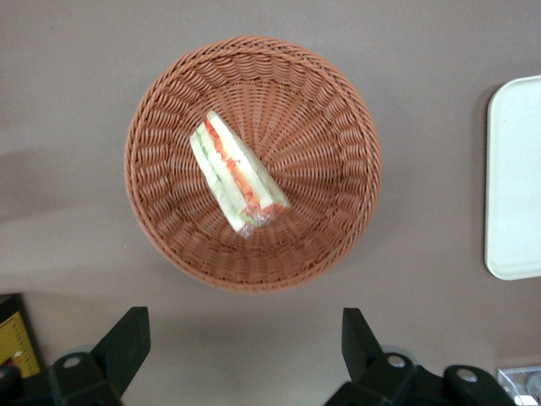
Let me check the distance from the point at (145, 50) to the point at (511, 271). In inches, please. They're about 22.3 in apart.
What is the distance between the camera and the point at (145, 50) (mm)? Approximately 390 mm.
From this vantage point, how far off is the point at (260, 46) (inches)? It's roughly 13.2 in from the lens.
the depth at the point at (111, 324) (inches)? 19.2 in from the camera.
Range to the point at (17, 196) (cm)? Maybe 43.7 cm.
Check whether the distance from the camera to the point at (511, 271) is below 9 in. no
